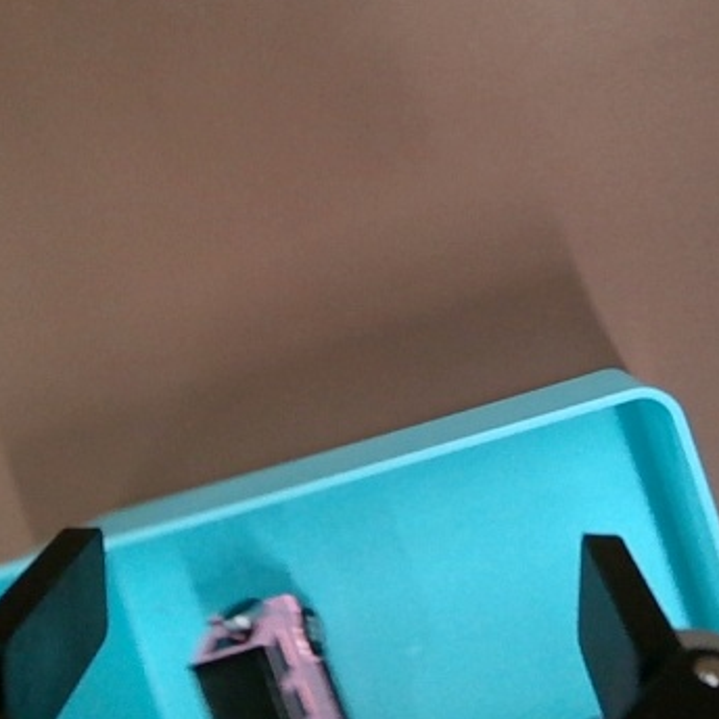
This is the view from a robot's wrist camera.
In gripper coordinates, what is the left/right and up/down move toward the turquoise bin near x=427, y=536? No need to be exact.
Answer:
In the end effector's frame, pointing the fingers straight at the turquoise bin near x=427, y=536 calls for a shift of 25mm right and 103mm down.
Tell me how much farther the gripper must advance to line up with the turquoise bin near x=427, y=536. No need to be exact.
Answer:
The turquoise bin lies ahead of the gripper tips, along the gripper axis, by 220mm.
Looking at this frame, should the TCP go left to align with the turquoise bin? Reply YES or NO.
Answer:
NO.
